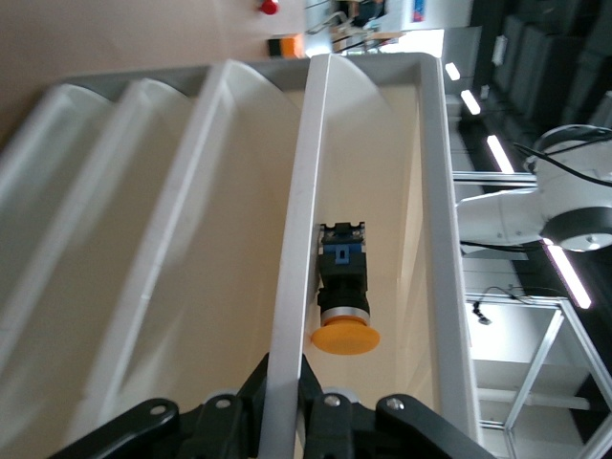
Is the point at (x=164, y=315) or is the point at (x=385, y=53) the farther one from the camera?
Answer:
Looks like the point at (x=385, y=53).
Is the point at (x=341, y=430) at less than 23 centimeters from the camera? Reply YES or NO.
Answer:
YES
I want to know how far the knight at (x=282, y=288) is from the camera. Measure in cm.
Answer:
No knight in view, so I can't say.
